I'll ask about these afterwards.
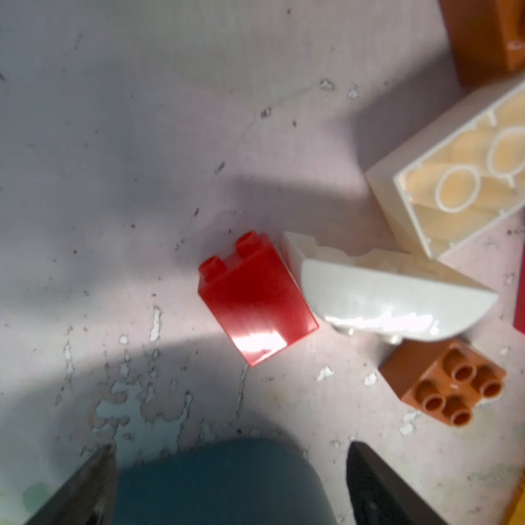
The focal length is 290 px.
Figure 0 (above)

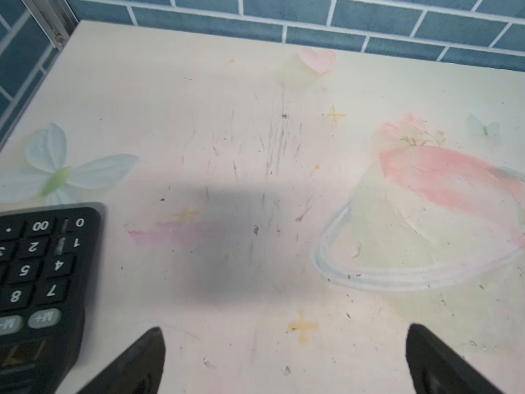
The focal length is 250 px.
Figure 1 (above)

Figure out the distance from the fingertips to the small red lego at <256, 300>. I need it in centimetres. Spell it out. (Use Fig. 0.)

Five centimetres.

